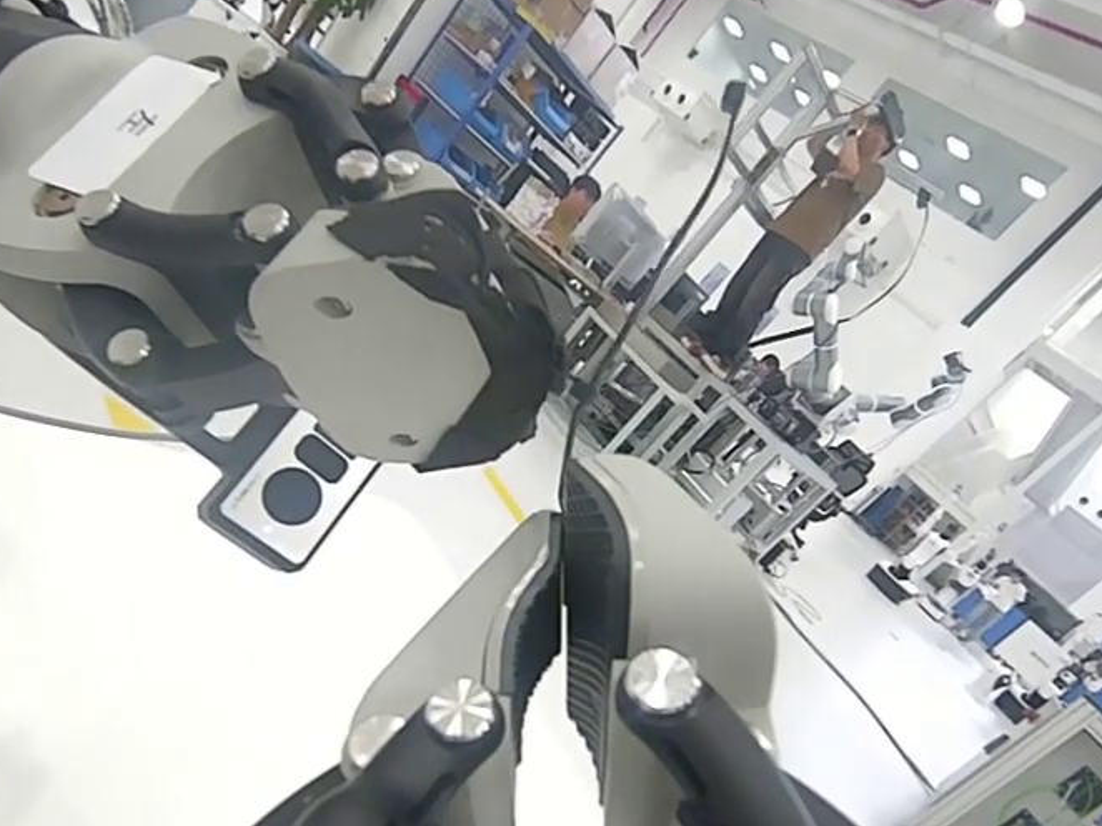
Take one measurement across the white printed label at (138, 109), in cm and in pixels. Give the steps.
Real span ≈ 3.7 cm
Opposite edges: (59, 187), (186, 64)
Apparent span = sqrt((186 - 59)^2 + (187 - 64)^2) = 177 px
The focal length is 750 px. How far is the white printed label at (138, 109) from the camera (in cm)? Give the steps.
Distance = focal length * real span / apparent span = 750 * 3.7 / 177 = 15.7 cm
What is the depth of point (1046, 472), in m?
6.077
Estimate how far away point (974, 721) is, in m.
4.947
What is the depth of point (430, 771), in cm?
7.8
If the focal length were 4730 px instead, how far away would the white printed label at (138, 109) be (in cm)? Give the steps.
Distance = focal length * real span / apparent span = 4730 * 3.7 / 177 = 98.9 cm
